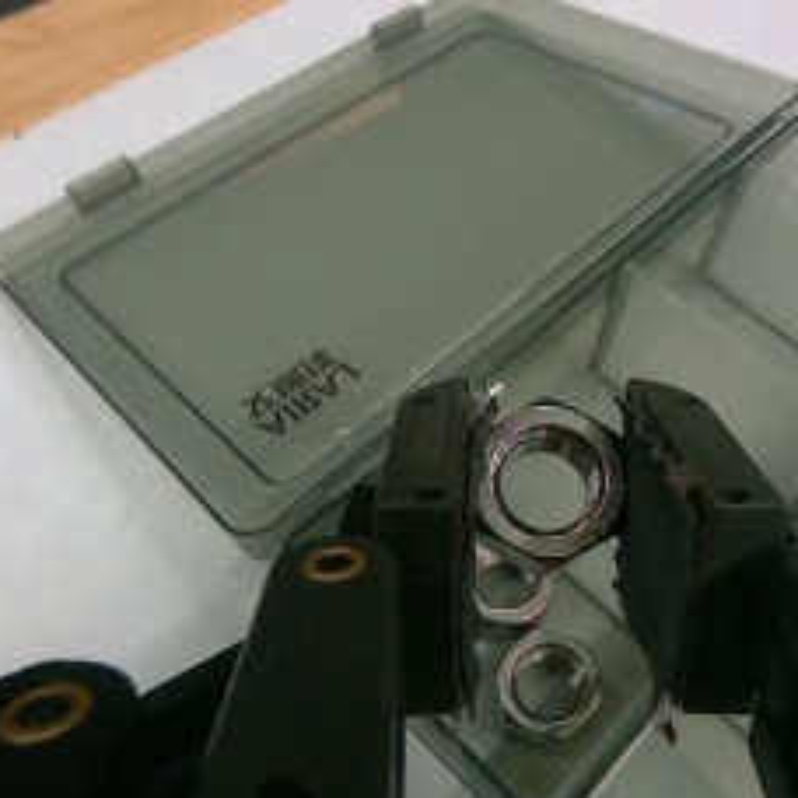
Tell me the width of the shiny steel hex nut near (551, 652) in the real world. (in centimeters) A rough figure will do. Spell it out.
Answer:
two centimetres
how far away is the shiny steel hex nut near (551, 652) from the camera in this shot
(in centimeters) A rough figure will do. Spell it out.
Answer:
sixteen centimetres
